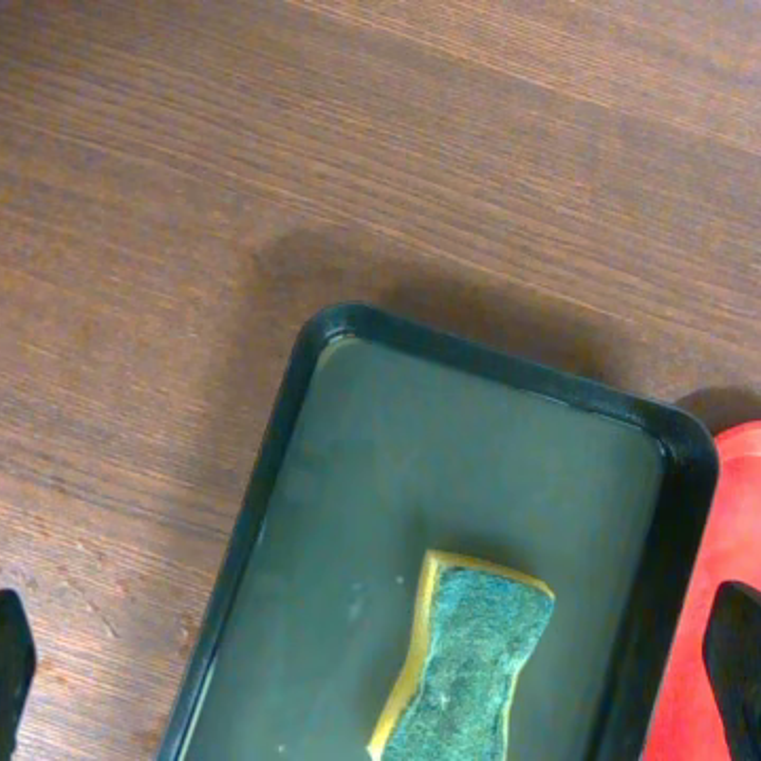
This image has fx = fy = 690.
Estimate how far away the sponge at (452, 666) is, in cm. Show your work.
Actual span ≈ 4.7 cm
Edges: (409, 654), (514, 685)
Span in pixels = √((514 - 409)² + (685 - 654)²) = 109 px
Depth = focal length × actual span / span in pixels = 690 × 4.7 / 109 = 29.8 cm
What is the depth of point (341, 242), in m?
0.340
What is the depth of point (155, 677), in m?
0.310
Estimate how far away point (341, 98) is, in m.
0.350
